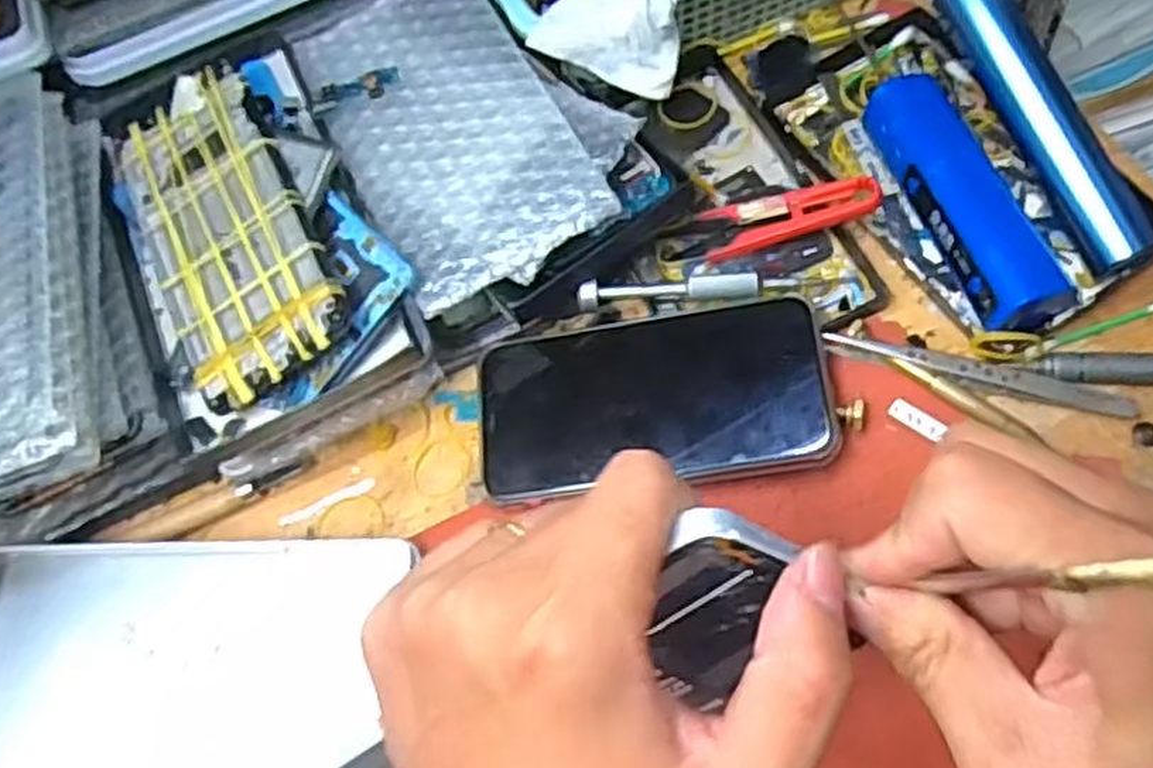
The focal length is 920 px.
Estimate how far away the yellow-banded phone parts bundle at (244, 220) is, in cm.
38.8
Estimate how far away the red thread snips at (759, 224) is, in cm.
43.1
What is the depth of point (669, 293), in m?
0.41
